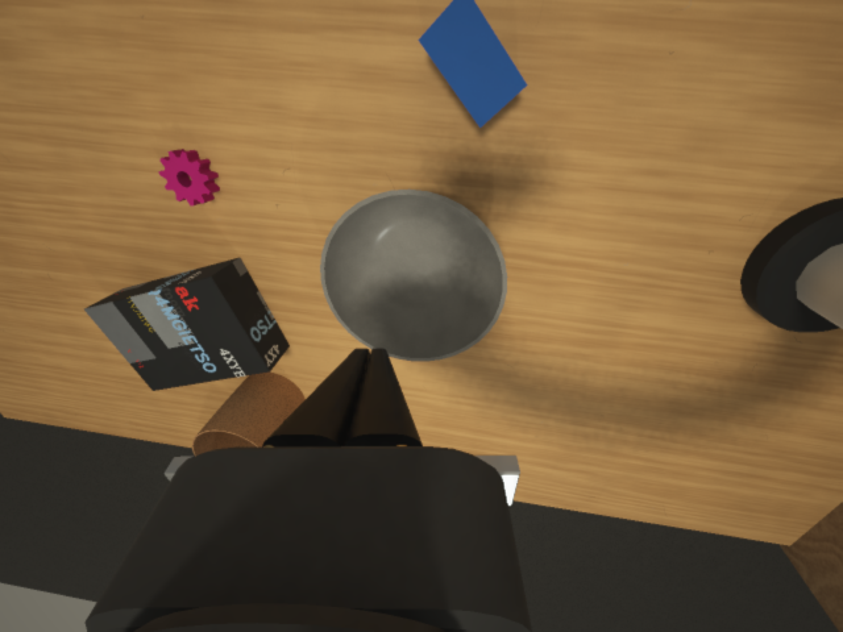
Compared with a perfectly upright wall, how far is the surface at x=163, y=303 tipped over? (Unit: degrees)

~90°

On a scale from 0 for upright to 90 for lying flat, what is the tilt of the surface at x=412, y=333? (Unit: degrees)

~35°

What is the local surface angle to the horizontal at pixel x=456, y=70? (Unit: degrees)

~0°

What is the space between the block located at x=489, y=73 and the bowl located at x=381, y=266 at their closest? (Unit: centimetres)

~4.0 cm

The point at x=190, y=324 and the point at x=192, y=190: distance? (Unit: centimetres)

~10.6 cm

